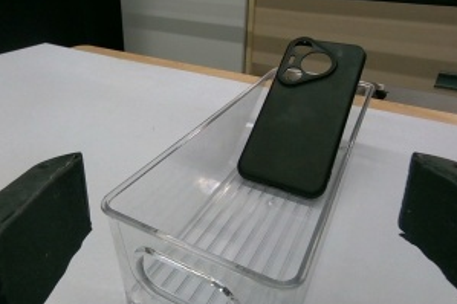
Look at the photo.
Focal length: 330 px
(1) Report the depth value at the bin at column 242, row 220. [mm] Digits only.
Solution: 251
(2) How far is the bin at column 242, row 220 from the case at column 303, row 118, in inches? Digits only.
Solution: 4.4
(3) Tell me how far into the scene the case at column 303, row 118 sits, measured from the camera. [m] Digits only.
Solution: 0.298
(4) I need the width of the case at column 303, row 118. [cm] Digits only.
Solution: 7.6
